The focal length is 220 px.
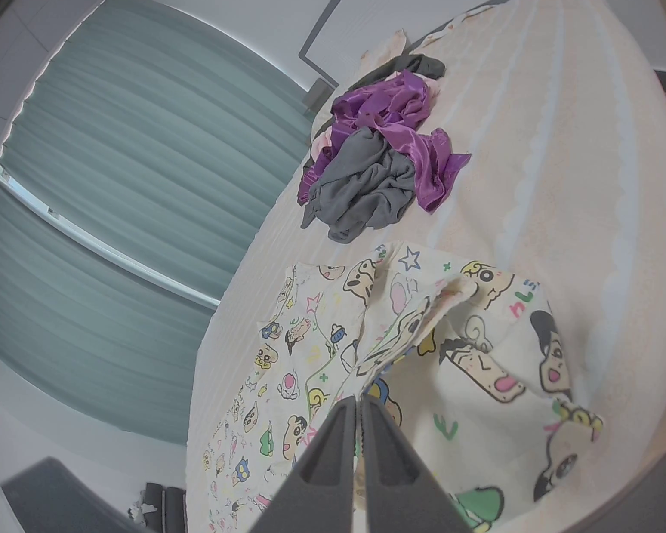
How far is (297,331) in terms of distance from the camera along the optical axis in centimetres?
28.9

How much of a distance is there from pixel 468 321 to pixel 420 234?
10.9 cm

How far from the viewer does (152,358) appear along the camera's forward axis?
1.379m

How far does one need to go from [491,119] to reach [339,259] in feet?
0.839

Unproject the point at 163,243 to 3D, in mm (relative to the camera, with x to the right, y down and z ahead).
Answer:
(-1137, -170, 1300)

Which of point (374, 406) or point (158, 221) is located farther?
point (158, 221)

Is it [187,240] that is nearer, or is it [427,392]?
[427,392]

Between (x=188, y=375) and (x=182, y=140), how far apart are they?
68.99 inches

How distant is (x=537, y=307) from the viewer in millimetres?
86

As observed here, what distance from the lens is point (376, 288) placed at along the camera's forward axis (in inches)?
8.03

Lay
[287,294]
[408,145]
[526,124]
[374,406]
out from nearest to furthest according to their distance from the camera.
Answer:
[374,406] → [526,124] → [408,145] → [287,294]

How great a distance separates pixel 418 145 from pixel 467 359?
0.221 m

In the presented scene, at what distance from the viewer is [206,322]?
152.6 cm

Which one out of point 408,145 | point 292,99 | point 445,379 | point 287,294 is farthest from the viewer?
point 292,99

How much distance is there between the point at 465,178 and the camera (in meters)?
0.183

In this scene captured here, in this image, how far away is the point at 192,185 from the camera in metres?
1.323

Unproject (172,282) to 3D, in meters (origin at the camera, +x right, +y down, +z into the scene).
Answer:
(-1.106, 0.092, 1.354)

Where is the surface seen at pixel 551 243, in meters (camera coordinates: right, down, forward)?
(0.132, -0.017, 0.098)

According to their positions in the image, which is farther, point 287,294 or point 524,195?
point 287,294

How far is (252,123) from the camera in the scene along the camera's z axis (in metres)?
1.411

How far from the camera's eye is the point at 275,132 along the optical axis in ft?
4.893

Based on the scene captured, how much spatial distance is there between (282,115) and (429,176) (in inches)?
67.38

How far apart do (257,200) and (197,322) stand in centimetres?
99.7
